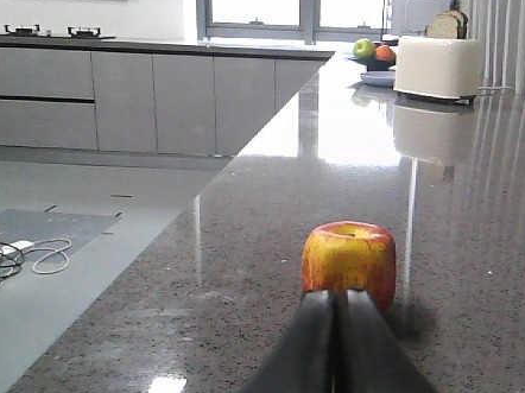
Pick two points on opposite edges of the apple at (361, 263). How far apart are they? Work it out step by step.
True size ≈ 6.5 cm
Edges: (303, 250), (396, 272)
Size in pixels = sqrt((396 - 303)^2 + (272 - 250)^2) = 96 px
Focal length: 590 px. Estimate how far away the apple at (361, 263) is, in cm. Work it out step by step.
Depth = focal length * true size / size in pixels = 590 * 6.5 / 96 = 39.9 cm
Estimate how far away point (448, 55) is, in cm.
151.1
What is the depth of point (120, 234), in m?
2.966
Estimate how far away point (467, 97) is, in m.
1.568
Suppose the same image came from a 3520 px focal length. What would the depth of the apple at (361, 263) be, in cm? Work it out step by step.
Depth = focal length * true size / size in pixels = 3520 * 6.5 / 96 = 238.3 cm
